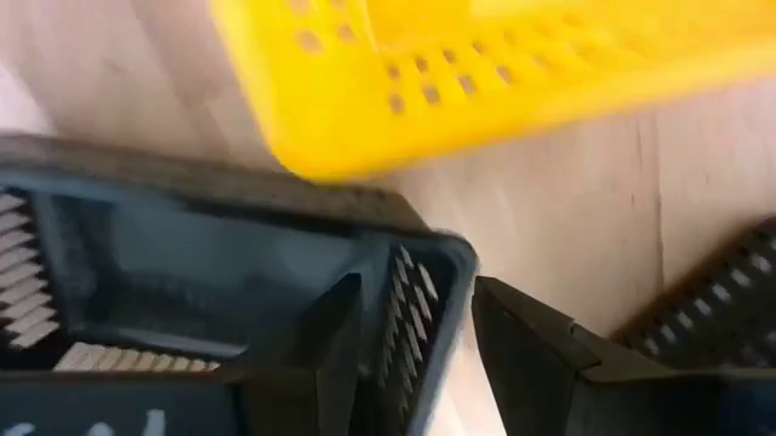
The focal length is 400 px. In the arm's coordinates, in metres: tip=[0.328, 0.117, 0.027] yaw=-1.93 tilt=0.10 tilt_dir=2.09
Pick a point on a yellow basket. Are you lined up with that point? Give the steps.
Yellow basket: pixel (418, 55)
Spot straight below the gripper: (424, 287)
Offset right in the image: about -0.004 m
Offset up in the image: about 0.058 m
Image right, in the arm's axes = (cos(yaw), sin(yaw)) = (cos(-1.93), sin(-1.93)) = (-0.352, -0.936)
Image up, in the arm's axes = (-sin(yaw), cos(yaw)) = (0.936, -0.352)
Move = offset right * image right + offset up * image up = -0.004 * (-0.352, -0.936) + 0.058 * (0.936, -0.352) = (0.056, -0.017) m
New position = tip + move = (0.328, 0.117) + (0.056, -0.017) = (0.384, 0.100) m
Length of the move = sqrt(0.056^2 + (-0.017)^2) = 0.059 m
Lined up (within 0.02 m)? 0.059 >= 0.02, so no
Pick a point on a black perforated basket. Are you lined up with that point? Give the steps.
Black perforated basket: pixel (233, 300)
Spot straight below the gripper: (424, 287)
Offset right in the image: about -0.073 m
Offset up in the image: about -0.032 m
Image right, in the arm's axes = (cos(yaw), sin(yaw)) = (cos(-1.93), sin(-1.93)) = (-0.352, -0.936)
Image up, in the arm's axes = (-sin(yaw), cos(yaw)) = (0.936, -0.352)
Move = offset right * image right + offset up * image up = -0.073 * (-0.352, -0.936) + (-0.032) * (0.936, -0.352) = (-0.004, 0.080) m
New position = tip + move = (0.328, 0.117) + (-0.004, 0.080) = (0.324, 0.197) m
Length of the move = sqrt((-0.004)^2 + 0.080^2) = 0.080 m
Lined up (within 0.02 m)? 0.080 >= 0.02, so no
